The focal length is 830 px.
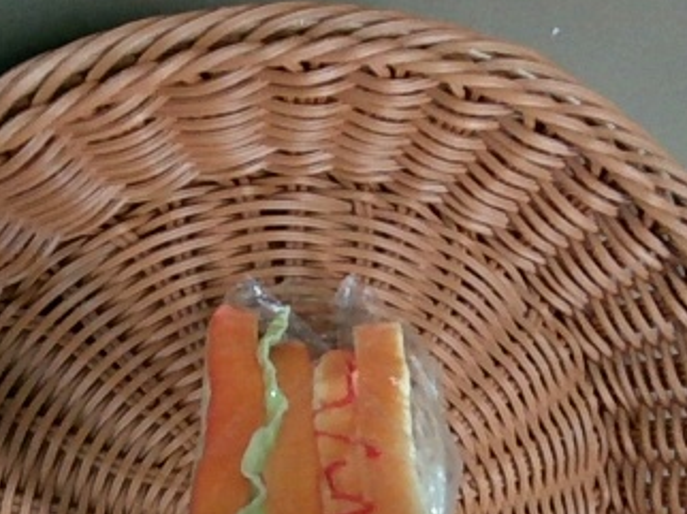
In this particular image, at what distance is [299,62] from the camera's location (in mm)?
200

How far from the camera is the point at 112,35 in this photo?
18.5cm

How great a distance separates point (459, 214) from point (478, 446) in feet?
0.234

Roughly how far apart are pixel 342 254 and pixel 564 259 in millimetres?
65

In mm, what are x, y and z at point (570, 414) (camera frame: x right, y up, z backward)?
(73, -51, -265)

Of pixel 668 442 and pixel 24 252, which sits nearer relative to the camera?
pixel 24 252

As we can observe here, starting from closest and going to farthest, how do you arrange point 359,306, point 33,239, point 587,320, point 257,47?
1. point 257,47
2. point 33,239
3. point 359,306
4. point 587,320

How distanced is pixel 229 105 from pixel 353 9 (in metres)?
0.037

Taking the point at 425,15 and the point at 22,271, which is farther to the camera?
the point at 425,15

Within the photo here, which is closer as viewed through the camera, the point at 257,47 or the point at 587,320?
the point at 257,47

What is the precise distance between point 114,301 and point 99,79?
67mm

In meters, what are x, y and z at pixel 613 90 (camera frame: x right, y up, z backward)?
(0.088, 0.053, -0.281)

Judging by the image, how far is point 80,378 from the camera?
22.5cm

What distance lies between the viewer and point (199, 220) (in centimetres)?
23.2

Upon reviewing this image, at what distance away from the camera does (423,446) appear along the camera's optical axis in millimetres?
182

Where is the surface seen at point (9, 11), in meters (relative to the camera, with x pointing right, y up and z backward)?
(-0.091, 0.066, -0.228)

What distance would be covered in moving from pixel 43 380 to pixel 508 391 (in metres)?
0.138

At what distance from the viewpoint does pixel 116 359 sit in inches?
8.86

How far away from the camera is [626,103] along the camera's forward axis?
11.11 inches

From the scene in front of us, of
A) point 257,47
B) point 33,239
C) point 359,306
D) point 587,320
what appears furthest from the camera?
point 587,320

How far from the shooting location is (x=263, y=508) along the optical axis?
0.159 m

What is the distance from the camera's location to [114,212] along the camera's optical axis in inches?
8.77

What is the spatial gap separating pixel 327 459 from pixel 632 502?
0.139 m
